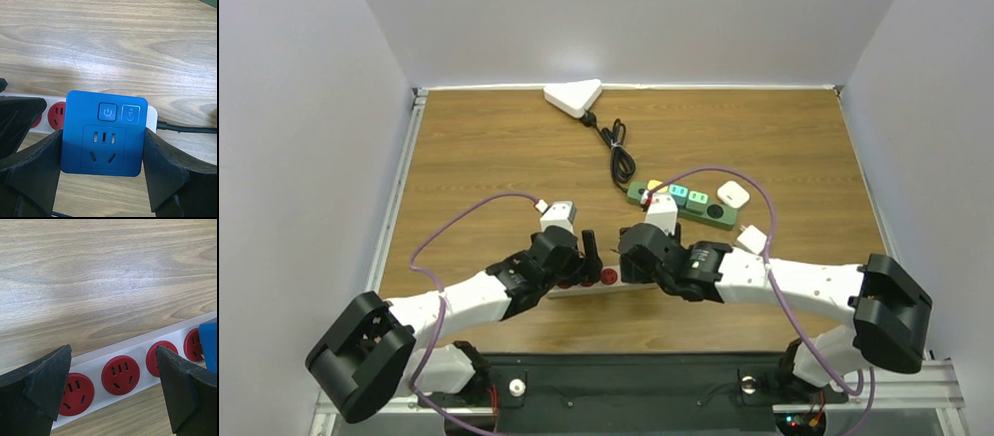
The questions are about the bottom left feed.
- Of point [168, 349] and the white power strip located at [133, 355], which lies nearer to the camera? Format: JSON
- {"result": "point [168, 349]"}
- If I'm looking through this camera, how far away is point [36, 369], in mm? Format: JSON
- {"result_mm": 95}
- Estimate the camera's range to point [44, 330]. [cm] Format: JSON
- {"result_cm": 16.6}
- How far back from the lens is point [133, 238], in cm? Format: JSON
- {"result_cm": 18.4}
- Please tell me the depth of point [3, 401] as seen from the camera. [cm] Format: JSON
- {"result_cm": 6.6}
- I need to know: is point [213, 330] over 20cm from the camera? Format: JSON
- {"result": false}
